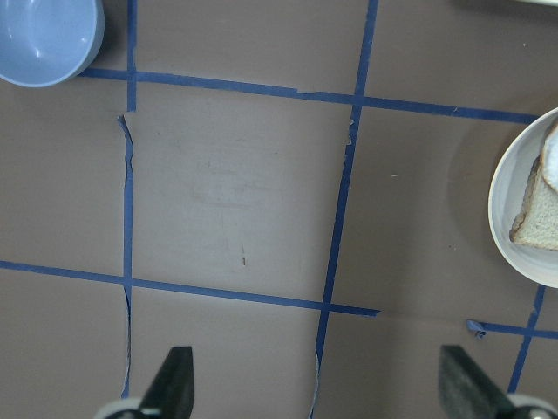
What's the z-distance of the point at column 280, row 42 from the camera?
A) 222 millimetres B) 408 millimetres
B) 408 millimetres
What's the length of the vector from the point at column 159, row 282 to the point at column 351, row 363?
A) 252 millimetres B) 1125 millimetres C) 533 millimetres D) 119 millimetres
A) 252 millimetres
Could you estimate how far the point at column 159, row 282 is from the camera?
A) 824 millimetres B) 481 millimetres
B) 481 millimetres
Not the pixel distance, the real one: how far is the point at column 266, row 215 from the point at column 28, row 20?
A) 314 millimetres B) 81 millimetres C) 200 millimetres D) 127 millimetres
A) 314 millimetres
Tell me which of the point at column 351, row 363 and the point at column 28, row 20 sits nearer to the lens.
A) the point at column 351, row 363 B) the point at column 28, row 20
B) the point at column 28, row 20
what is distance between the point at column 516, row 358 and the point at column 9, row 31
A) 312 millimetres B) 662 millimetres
B) 662 millimetres
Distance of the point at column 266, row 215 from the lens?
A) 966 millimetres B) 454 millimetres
B) 454 millimetres
